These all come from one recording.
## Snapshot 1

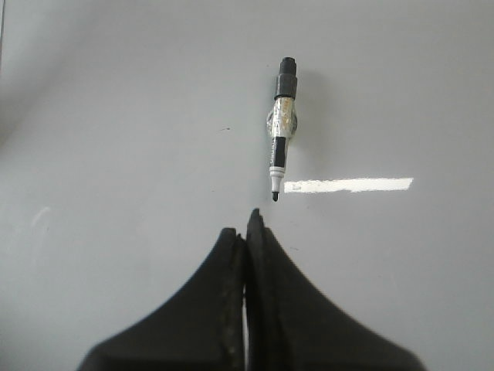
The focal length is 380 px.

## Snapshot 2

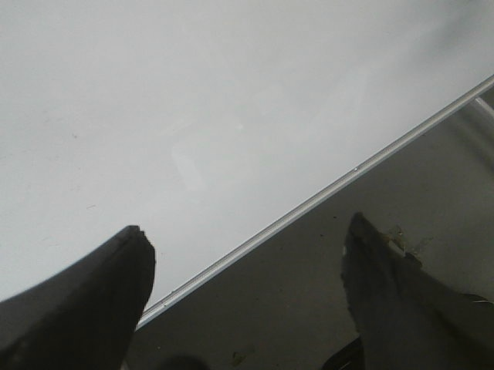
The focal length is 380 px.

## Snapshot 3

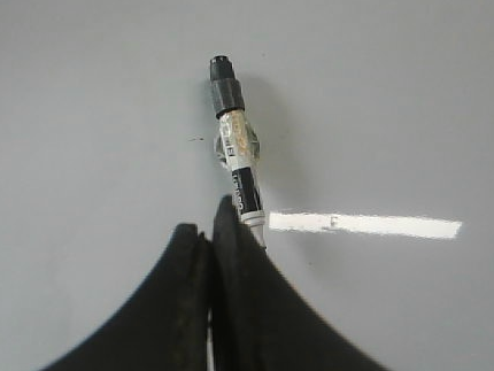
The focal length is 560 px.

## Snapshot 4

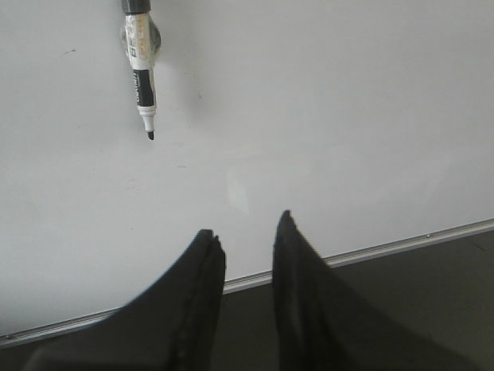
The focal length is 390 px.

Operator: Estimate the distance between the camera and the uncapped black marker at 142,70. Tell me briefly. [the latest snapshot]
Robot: 28.8 centimetres, roughly.
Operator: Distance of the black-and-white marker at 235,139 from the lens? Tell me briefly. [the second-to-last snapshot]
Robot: Close to 35.5 centimetres.
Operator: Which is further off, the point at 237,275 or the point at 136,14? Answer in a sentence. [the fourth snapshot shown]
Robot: The point at 237,275 lies farther out.
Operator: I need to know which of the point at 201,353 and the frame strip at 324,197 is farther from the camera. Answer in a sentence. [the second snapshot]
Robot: The farther one is the point at 201,353.
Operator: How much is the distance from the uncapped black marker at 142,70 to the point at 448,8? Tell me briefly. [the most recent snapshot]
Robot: Best guess: 26.5 centimetres.
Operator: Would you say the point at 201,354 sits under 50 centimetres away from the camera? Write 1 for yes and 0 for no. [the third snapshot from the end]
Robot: 0
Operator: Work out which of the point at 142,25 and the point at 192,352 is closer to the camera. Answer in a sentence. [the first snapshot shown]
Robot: The point at 192,352 is nearer.
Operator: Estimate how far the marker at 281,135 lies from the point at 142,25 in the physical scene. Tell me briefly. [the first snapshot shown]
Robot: Straight line: 18.7 centimetres.
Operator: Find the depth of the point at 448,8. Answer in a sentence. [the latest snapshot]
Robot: The camera is 33.3 centimetres from the point at 448,8.
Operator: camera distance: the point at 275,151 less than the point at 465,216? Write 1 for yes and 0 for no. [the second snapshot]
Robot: 1
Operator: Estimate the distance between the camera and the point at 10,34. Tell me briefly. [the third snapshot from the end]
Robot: Roughly 25.1 centimetres from the viewpoint.
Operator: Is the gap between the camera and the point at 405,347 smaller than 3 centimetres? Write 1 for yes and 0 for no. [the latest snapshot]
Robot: 0
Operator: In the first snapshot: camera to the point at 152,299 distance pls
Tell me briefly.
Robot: 35.2 centimetres or so.
